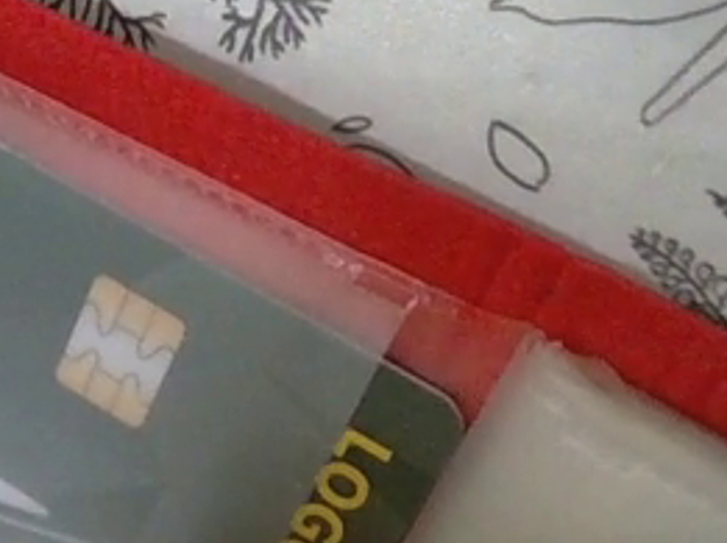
Q: I want to know how far the point at (536, 201) is from the camera. Roughly is fine.
A: 3 inches.
Q: Report the depth value at the point at (179, 121). Roughly is fine.
A: 3 inches.
Q: For this image, determine the depth of the point at (168, 129). Roughly is fine.
A: 3 inches.
Q: The point at (266, 474) — depth? Roughly is fine.
A: 3 inches.
